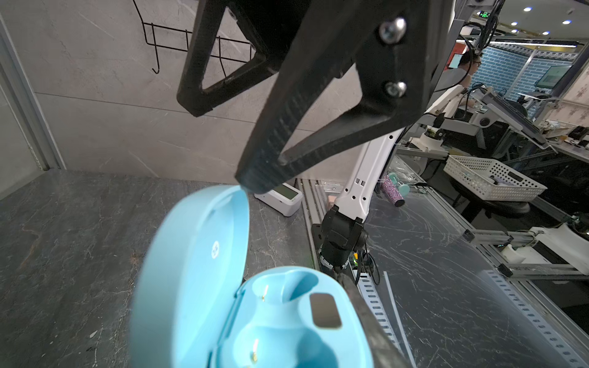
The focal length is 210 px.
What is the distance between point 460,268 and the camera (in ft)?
1.763

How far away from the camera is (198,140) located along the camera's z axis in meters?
0.634

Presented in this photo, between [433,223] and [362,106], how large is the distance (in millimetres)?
751

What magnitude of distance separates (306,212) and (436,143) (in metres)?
0.988

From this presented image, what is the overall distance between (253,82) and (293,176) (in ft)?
0.266

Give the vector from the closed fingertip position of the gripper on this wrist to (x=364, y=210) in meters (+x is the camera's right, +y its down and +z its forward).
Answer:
(0.128, 0.010, 0.278)

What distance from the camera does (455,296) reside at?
0.467 metres

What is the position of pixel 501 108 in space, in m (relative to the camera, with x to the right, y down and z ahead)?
(0.473, -0.140, 0.467)

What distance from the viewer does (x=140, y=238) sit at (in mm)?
447

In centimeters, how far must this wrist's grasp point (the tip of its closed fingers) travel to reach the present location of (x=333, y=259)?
38.8

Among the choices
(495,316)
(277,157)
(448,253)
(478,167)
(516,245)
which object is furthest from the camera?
(478,167)

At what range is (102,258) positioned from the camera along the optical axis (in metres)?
0.395

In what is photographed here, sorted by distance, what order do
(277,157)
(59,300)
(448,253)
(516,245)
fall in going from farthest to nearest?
1. (516,245)
2. (448,253)
3. (59,300)
4. (277,157)

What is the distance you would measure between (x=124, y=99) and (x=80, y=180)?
0.772ft

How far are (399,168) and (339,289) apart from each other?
99.6 cm

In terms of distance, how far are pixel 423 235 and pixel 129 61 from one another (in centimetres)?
92.1

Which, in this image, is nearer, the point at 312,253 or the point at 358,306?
the point at 358,306

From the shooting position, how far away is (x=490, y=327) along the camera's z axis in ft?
1.390

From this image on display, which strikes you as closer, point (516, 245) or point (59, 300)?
point (59, 300)

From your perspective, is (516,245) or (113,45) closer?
(113,45)

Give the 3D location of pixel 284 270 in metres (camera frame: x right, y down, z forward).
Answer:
(-0.004, 0.036, 0.081)

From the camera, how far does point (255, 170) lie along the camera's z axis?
0.072 meters

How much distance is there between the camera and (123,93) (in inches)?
21.53

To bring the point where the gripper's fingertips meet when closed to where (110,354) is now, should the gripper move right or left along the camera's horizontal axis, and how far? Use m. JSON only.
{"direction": "left", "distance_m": 0.259}

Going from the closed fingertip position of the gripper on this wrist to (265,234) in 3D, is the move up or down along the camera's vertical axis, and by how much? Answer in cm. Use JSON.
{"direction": "down", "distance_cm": 9.1}

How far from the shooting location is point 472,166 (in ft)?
3.736

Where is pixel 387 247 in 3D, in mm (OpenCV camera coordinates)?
(252, 184, 553)
